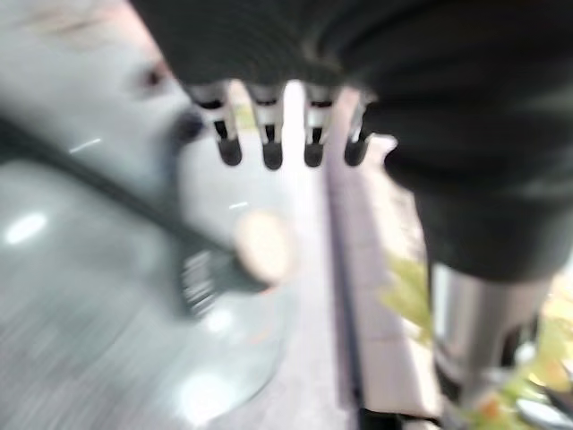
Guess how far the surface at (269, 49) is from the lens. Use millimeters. 119
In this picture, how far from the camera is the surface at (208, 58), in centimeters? 12.9
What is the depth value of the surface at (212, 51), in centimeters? 12.4
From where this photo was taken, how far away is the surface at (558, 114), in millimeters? 81
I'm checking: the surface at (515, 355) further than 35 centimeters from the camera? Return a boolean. false
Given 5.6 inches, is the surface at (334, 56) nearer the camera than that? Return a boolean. true
